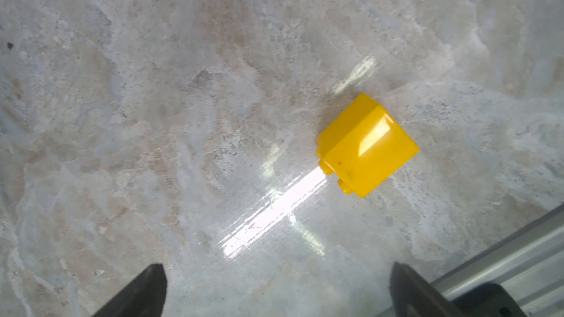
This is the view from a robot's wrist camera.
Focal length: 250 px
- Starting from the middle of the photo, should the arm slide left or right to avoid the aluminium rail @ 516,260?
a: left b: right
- a
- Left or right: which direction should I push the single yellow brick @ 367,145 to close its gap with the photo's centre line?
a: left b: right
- a
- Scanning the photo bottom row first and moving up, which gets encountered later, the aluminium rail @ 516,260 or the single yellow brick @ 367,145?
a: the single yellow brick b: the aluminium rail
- a
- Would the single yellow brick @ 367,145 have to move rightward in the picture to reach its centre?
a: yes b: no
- b
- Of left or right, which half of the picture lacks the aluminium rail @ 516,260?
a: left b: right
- a
